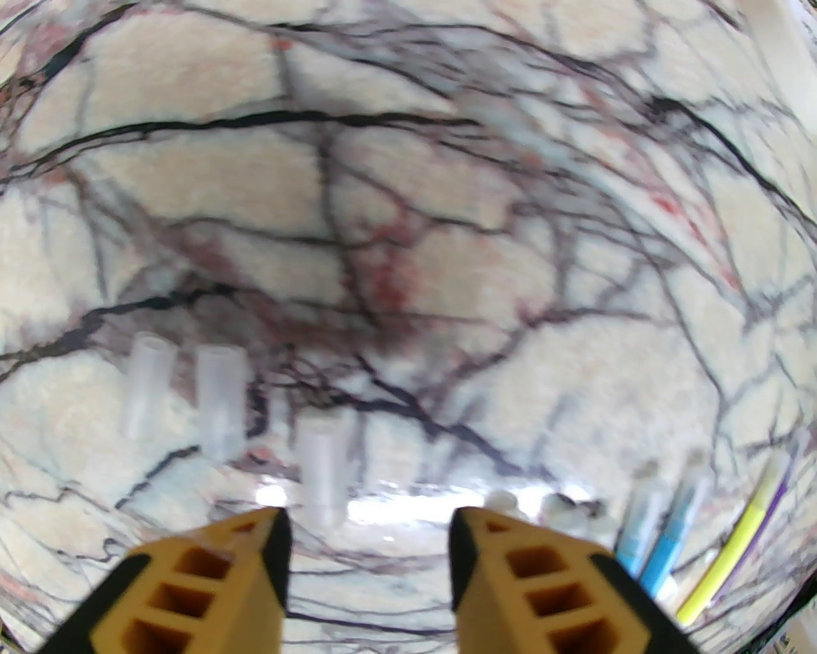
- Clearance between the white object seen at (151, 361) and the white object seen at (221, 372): 10mm
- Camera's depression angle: 78 deg
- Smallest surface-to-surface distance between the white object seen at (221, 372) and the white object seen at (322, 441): 16mm
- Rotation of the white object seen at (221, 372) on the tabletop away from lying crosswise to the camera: 84 deg
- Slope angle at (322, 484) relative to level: 0 deg
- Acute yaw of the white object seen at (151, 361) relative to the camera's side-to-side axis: 58 deg
